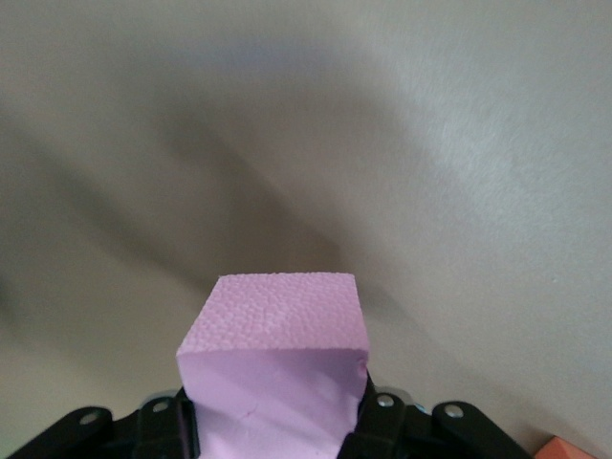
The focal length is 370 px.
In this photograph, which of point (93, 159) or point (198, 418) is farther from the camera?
point (93, 159)

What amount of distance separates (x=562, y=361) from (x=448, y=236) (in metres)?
0.10

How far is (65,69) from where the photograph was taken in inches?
7.26

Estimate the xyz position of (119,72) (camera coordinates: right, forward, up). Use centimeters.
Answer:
(-9.4, 18.2, 7.9)

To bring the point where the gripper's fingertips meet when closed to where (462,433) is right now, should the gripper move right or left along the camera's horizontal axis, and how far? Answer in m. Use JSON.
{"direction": "right", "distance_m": 0.051}

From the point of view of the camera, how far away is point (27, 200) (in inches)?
8.28

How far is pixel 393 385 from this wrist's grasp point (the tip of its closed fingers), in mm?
85

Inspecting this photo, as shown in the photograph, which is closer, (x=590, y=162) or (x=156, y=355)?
(x=590, y=162)

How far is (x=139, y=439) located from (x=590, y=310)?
0.21m

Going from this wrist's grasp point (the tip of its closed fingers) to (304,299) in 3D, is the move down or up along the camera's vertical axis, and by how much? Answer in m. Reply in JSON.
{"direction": "up", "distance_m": 0.034}

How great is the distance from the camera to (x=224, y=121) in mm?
182

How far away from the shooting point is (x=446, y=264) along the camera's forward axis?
189 millimetres

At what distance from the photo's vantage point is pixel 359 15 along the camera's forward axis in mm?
161

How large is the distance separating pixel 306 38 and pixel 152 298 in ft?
0.54

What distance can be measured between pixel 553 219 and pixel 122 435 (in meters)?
0.20

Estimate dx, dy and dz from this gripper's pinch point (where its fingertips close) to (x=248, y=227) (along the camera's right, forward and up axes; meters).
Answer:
(-0.021, 0.034, 0.062)

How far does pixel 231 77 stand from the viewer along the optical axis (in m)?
0.18

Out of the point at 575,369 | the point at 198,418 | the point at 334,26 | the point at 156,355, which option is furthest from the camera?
the point at 156,355

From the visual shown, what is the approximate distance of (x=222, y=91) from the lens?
17.8 cm

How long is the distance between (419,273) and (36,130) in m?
0.22

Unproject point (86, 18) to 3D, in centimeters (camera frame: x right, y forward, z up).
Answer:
(-10.6, 17.6, 10.2)

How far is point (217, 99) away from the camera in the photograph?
0.18 meters

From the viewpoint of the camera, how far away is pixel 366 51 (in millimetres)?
165

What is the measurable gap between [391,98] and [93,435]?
0.547ft

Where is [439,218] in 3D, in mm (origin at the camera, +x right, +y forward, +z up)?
(65, 183, 6)

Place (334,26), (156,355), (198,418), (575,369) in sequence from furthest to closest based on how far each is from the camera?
(156,355) > (575,369) > (334,26) > (198,418)

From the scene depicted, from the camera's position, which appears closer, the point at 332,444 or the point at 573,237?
the point at 332,444
